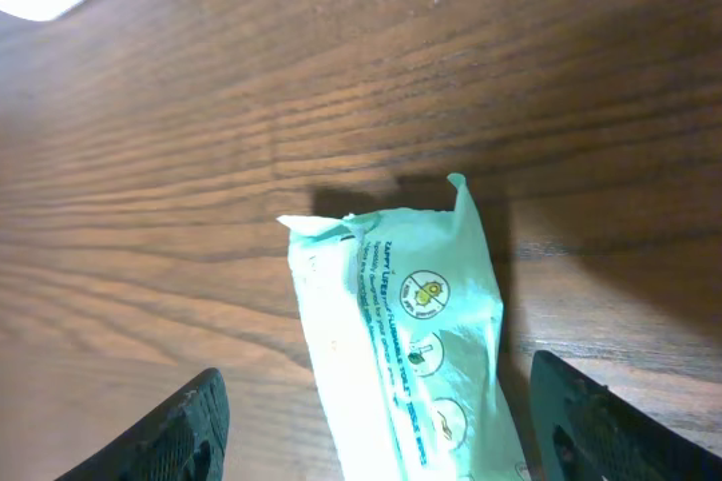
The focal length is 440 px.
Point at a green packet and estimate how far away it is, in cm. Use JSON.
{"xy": [401, 307], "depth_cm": 12.0}
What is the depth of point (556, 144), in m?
0.126
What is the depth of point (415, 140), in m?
0.148
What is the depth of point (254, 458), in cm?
19.4
